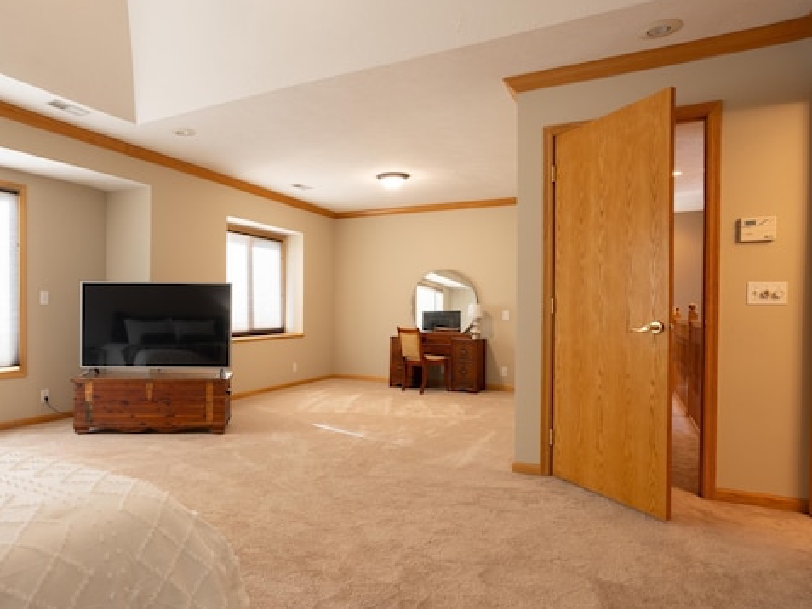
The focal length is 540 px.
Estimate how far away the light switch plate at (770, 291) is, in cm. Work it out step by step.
Edges: (746, 294), (788, 294)
Actual size ≈ 22.0 cm
Size in the image = 788 − 746 = 42 px
Distance from the camera = focal length × actual size / size in the image = 540 × 22.0 / 42 = 282.9 cm
